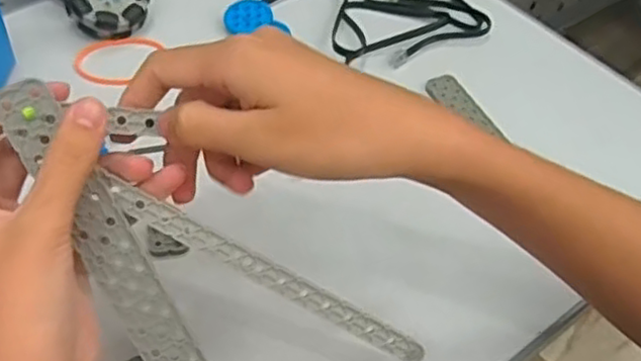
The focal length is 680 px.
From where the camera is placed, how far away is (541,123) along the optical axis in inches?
24.42

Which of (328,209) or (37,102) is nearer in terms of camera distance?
(37,102)

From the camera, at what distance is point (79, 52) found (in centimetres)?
52.1

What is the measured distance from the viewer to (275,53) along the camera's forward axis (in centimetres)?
28.7

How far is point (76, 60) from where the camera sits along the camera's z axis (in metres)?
0.516

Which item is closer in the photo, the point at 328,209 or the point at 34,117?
the point at 34,117

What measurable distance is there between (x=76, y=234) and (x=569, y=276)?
9.43 inches

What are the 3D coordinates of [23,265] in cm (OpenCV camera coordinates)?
(-11.5, 3.3, 25.9)

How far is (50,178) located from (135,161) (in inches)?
1.75

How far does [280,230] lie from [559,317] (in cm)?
17.2

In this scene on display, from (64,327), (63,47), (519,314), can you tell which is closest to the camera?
(64,327)

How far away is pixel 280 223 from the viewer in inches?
16.87

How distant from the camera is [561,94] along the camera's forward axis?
0.598 m

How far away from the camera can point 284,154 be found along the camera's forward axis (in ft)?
0.925

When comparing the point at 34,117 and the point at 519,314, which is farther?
the point at 519,314

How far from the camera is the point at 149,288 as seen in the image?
307 mm

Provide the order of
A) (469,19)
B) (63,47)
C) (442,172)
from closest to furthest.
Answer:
(442,172) → (63,47) → (469,19)

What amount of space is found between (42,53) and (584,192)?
0.402m

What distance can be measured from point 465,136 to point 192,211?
19.5 cm

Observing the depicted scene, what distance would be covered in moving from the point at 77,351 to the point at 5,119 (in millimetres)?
101

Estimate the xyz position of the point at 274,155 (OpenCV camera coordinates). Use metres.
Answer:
(-0.019, -0.010, 0.283)

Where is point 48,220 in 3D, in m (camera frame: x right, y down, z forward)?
(-0.108, 0.016, 0.266)

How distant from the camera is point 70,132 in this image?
27.8 cm
